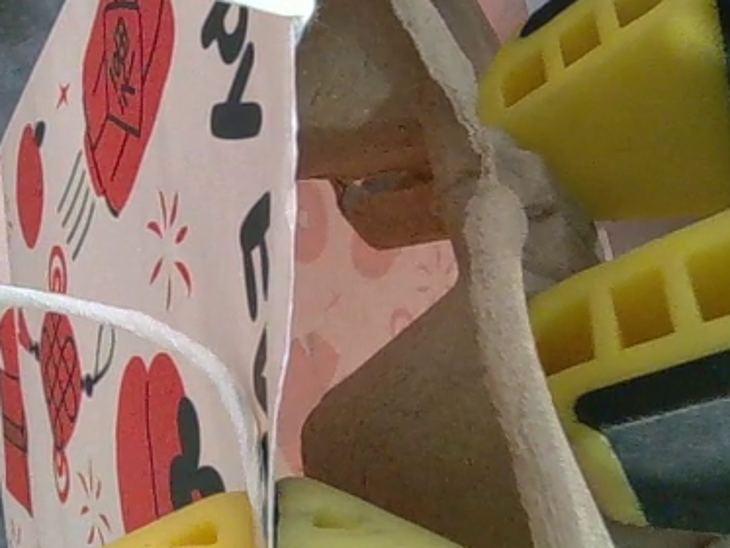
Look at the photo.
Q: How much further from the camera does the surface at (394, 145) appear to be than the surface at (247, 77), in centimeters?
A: 3.7 cm
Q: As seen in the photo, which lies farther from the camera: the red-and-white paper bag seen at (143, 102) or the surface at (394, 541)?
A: the red-and-white paper bag seen at (143, 102)
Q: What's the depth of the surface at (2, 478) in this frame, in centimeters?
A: 28.0 cm
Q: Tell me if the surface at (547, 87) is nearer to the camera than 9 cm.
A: no
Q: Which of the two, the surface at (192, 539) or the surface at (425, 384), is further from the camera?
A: the surface at (425, 384)
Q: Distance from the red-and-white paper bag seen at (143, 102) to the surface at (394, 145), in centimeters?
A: 4.2 cm
